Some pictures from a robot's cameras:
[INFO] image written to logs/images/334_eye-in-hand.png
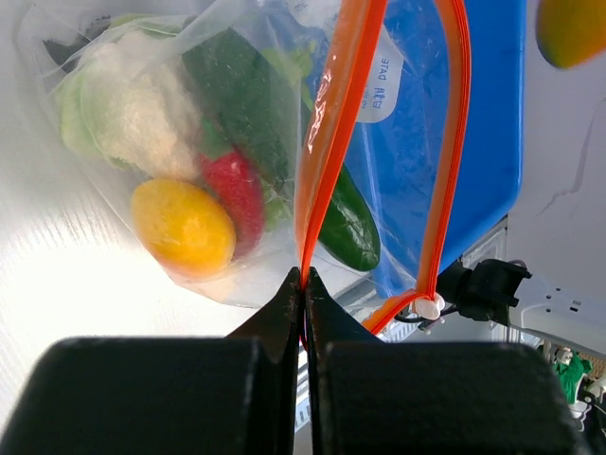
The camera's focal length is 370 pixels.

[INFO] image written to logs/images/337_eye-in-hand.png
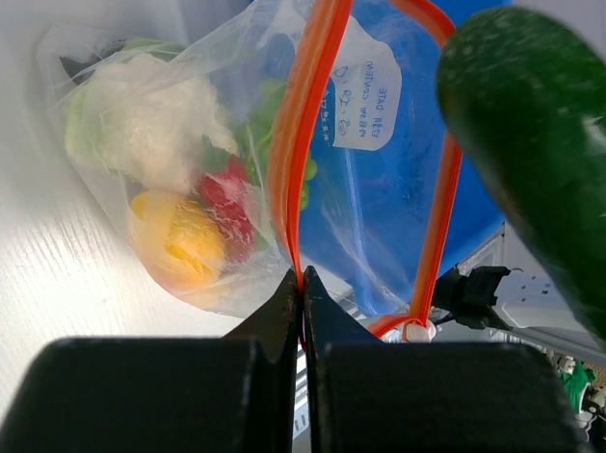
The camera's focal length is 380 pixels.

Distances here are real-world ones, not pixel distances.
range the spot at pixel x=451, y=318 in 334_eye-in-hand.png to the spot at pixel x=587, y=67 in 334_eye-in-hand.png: 19.7 in
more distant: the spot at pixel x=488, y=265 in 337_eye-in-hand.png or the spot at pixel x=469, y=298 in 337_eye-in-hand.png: The spot at pixel x=488, y=265 in 337_eye-in-hand.png
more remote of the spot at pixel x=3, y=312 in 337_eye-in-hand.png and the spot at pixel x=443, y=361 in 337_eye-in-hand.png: The spot at pixel x=3, y=312 in 337_eye-in-hand.png
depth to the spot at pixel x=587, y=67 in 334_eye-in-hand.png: 24.1 in
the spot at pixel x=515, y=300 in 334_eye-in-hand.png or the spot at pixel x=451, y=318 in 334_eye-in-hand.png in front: The spot at pixel x=515, y=300 in 334_eye-in-hand.png
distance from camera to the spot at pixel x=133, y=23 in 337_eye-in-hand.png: 11.3 in
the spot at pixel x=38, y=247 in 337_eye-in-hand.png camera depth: 10.7 in
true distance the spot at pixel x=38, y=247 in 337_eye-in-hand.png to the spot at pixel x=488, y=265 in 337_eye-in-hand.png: 31.8 in
